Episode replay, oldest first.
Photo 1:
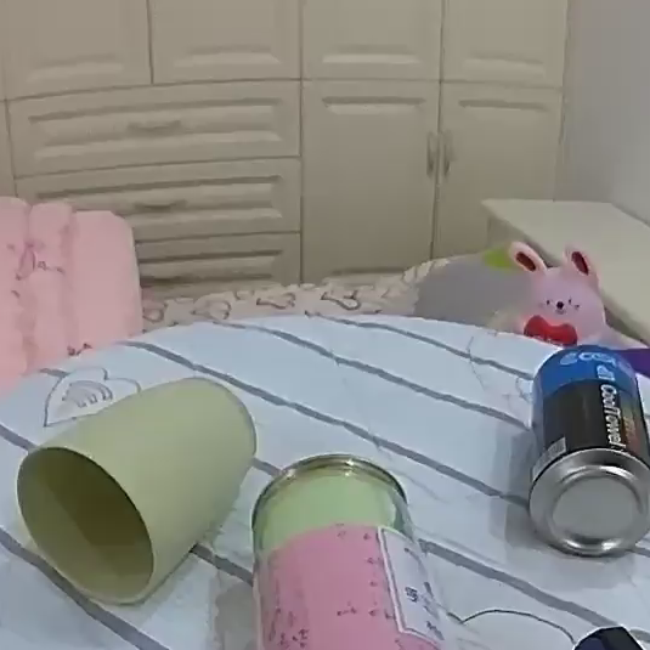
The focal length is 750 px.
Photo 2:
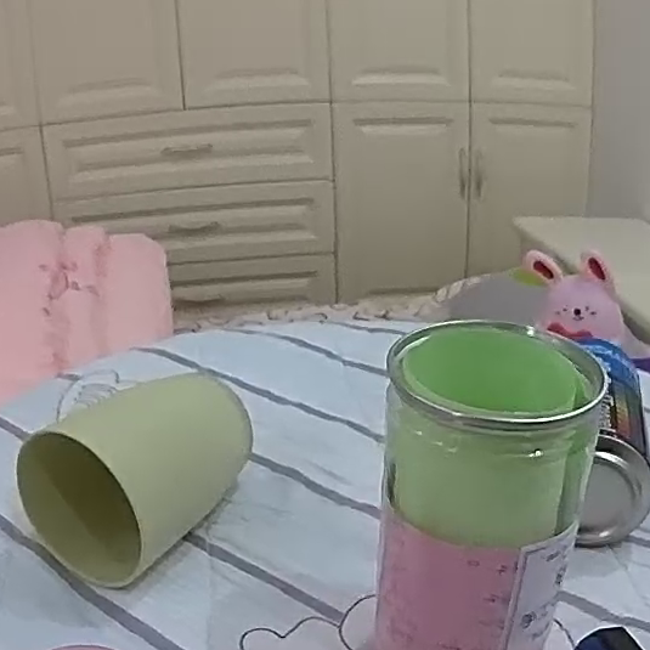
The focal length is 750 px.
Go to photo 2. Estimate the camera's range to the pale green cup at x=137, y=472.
31.1 cm
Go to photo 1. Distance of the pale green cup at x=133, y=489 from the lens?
29.2 cm
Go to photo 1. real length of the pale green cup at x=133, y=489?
12.0 cm
